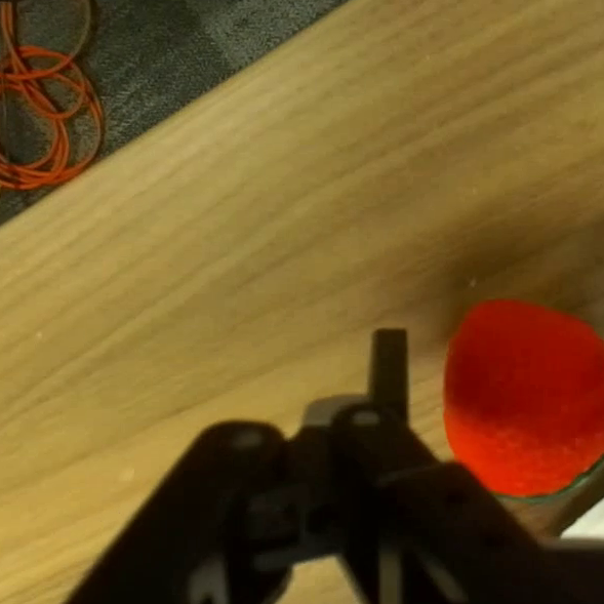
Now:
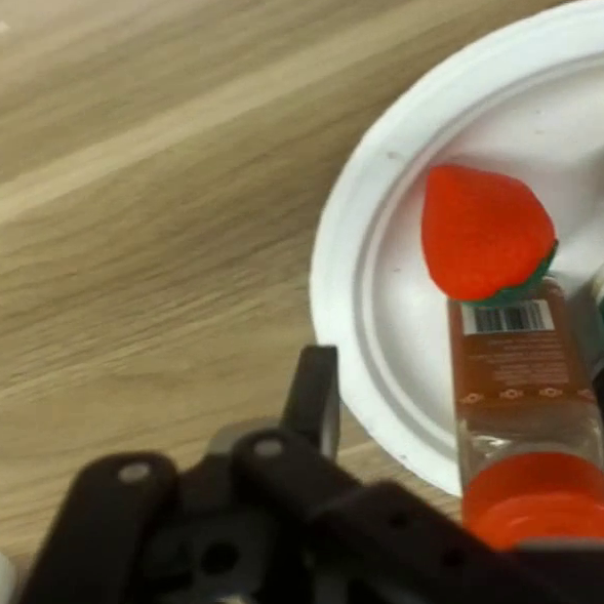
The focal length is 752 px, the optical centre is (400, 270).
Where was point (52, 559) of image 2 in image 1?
on the gripper
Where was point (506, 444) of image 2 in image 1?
out of view
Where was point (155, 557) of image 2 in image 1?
on the gripper
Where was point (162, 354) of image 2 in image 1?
out of view
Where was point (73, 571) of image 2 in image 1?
on the gripper
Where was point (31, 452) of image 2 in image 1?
out of view
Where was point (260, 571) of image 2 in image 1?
on the gripper
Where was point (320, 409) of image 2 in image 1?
on the gripper
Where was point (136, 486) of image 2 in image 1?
on the gripper
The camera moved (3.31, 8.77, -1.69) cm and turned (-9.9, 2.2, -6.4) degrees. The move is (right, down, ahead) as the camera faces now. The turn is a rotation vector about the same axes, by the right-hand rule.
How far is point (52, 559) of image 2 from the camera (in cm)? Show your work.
Same point in image 1: it moves with the camera, so can't triangulate
Depth by eye ≈ 9.1 cm
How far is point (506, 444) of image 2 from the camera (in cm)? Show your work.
Same point in image 1: out of view, so can't triangulate
Depth by eye ≈ 20.9 cm
